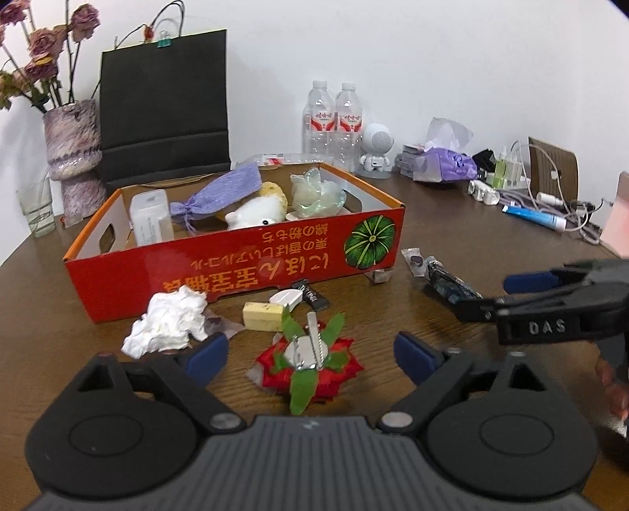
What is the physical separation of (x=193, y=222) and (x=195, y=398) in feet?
1.20

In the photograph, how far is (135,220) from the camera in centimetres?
25.2

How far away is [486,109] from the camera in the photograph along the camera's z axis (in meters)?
0.74

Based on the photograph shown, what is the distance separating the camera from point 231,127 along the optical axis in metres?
0.59

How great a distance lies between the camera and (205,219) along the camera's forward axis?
399 mm

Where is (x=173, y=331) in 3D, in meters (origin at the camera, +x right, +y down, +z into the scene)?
(-0.101, 0.050, 0.194)

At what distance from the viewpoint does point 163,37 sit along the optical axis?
43.1 centimetres

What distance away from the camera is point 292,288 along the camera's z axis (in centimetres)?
28.6

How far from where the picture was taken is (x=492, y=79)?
2.269 ft

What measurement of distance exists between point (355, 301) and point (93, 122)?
59.1 cm

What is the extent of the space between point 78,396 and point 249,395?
0.14 metres

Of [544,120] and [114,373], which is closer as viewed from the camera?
[114,373]

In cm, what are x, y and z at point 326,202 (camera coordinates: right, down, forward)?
(1.8, -7.9, 37.4)

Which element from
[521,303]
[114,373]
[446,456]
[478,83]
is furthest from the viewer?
[478,83]

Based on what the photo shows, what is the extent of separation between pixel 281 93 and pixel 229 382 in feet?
2.02

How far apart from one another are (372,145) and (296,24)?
0.35 meters

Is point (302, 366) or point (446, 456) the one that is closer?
point (446, 456)

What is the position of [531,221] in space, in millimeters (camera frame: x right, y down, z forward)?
(468, -89, 495)

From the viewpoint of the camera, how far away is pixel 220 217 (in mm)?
395

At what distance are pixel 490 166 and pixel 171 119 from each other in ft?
2.98

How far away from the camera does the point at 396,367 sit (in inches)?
7.98

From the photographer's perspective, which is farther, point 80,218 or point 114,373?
point 80,218

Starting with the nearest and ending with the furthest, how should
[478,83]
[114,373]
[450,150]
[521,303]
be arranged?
[114,373], [521,303], [450,150], [478,83]
